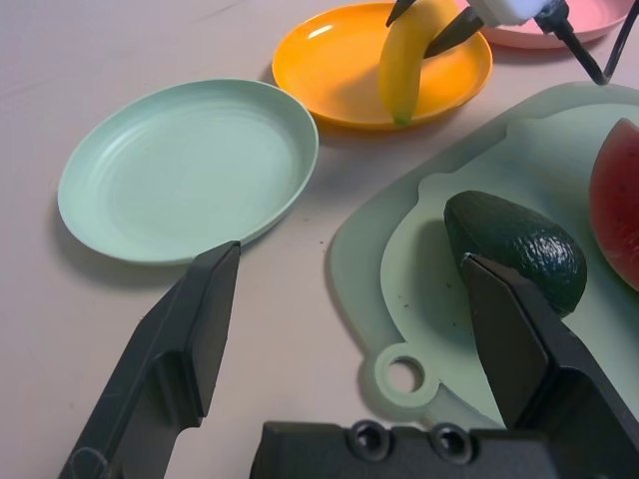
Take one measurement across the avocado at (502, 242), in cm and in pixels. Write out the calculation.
Actual size ≈ 7.8 cm
Edges: (444, 215), (585, 282)
Size in the image = √((585 − 444)² + (282 − 215)²) = 156 px
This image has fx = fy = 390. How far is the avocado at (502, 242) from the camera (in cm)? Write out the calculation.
Distance = focal length × actual size / size in the image = 390 × 7.8 / 156 = 19.5 cm
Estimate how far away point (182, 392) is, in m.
0.084
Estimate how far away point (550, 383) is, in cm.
7.8
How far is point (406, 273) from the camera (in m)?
0.248
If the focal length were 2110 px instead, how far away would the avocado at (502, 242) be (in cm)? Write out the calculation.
Distance = focal length × actual size / size in the image = 2110 × 7.8 / 156 = 105.5 cm
